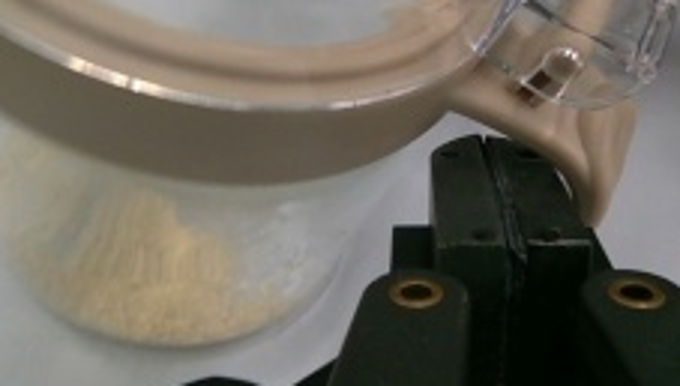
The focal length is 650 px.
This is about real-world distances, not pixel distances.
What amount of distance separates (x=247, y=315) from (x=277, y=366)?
0.043 ft

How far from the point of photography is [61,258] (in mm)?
143

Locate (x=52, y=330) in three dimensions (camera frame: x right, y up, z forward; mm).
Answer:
(-57, -28, 138)

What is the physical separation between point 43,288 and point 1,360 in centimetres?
1.5

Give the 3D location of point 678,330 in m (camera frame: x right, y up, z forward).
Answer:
(0.035, -0.014, 0.063)

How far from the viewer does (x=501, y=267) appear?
78 millimetres

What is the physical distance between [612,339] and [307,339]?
9.5 cm

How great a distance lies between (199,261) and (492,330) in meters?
0.085

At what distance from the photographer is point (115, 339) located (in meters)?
0.139

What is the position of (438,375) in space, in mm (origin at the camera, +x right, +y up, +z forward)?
(9, -17, 60)

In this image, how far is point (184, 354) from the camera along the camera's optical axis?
0.464 feet

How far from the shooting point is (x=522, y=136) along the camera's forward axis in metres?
0.094

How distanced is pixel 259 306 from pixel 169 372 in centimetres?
2.3

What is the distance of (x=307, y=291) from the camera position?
15.5cm

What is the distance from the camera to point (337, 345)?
15.1 cm

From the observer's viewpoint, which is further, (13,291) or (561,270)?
(13,291)

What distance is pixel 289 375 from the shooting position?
145mm

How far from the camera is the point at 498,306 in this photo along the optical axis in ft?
0.260

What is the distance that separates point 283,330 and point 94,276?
41 mm
